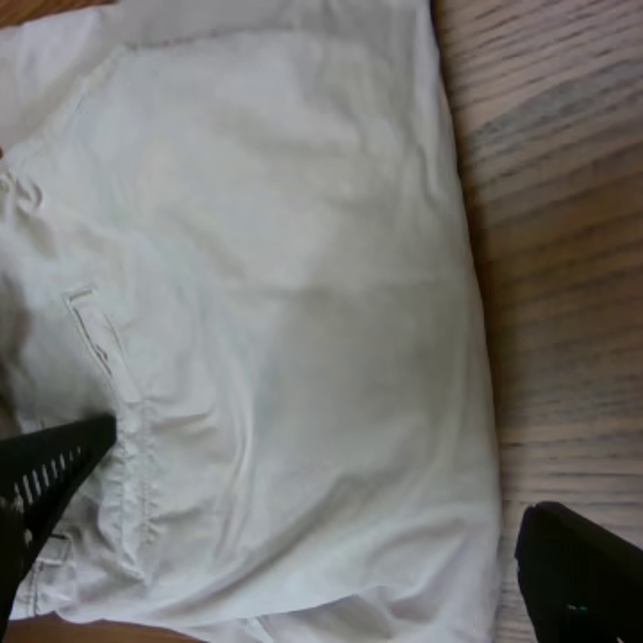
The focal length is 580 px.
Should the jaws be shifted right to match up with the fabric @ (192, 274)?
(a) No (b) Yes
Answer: a
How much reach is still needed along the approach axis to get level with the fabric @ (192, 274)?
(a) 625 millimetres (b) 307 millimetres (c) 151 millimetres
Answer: c
